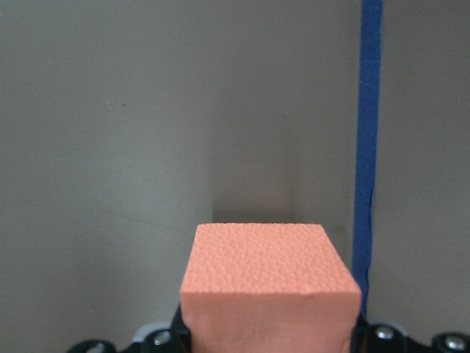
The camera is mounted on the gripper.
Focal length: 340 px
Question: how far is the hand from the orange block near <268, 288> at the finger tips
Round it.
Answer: approx. 2 in

